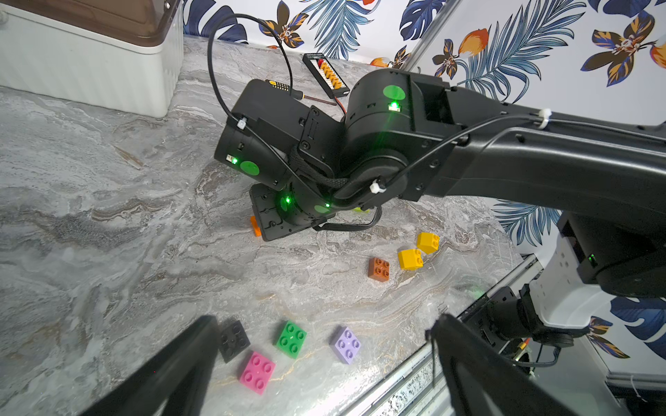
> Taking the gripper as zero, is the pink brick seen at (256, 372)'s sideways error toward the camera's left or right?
Left
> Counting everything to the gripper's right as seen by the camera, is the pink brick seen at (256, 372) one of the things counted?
No
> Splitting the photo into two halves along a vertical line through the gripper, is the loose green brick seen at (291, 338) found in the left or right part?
Left
